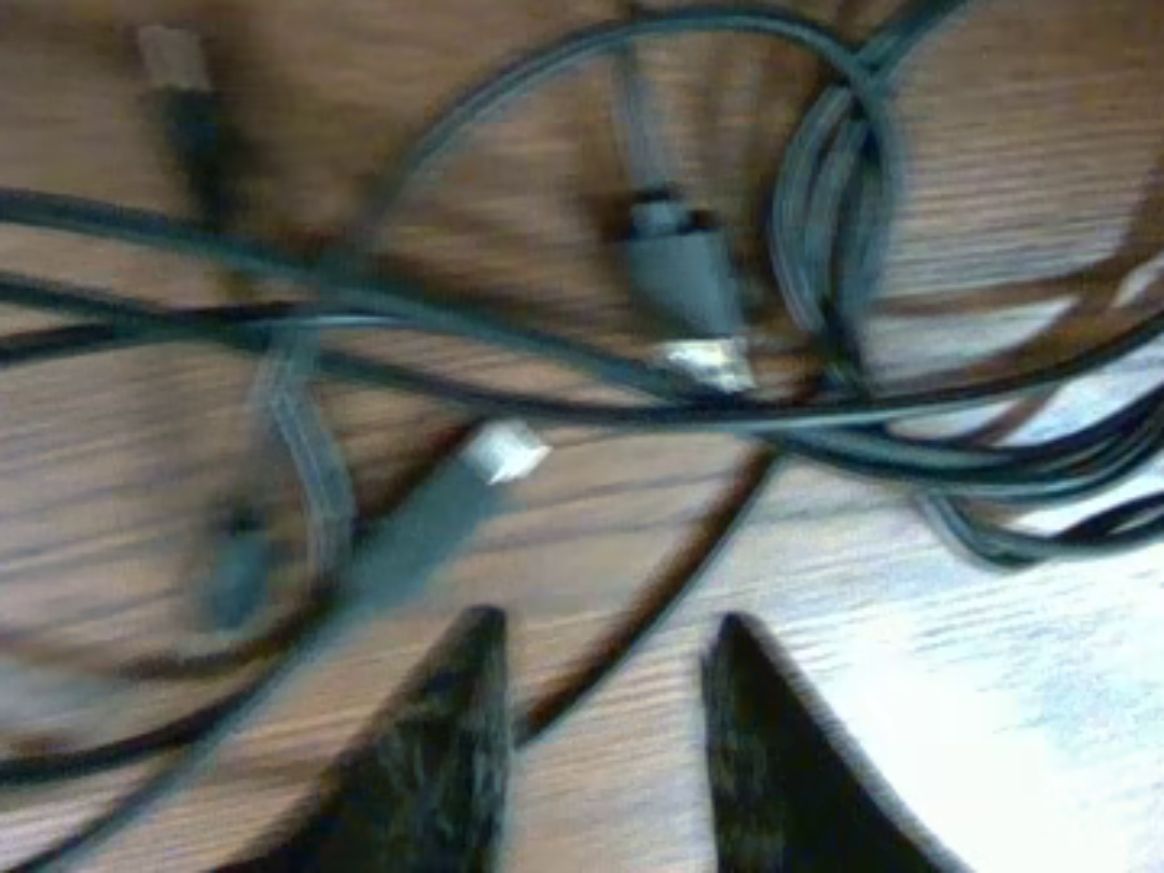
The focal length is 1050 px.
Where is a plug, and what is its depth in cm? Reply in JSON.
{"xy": [677, 253], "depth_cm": 15.1}
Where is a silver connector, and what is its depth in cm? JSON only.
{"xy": [172, 50], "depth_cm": 13.1}
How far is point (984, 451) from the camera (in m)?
0.17
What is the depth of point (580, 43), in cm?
14.3
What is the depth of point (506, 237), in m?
0.15
